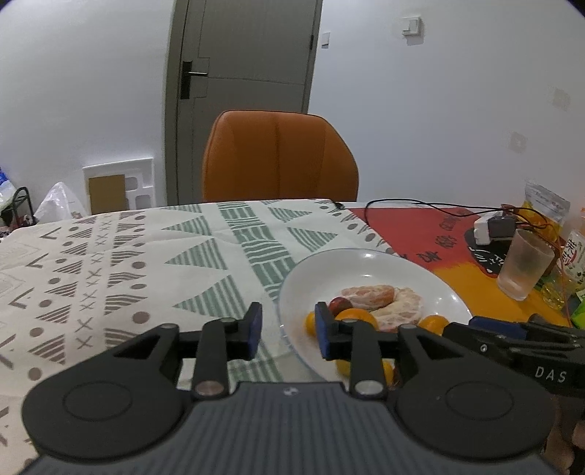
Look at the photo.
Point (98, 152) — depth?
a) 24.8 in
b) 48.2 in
b

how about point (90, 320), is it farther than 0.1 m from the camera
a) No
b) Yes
b

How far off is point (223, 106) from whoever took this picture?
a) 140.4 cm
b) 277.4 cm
a

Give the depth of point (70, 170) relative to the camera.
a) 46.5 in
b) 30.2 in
a

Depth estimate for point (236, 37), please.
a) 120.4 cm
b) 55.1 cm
a

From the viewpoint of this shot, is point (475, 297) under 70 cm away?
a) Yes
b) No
a

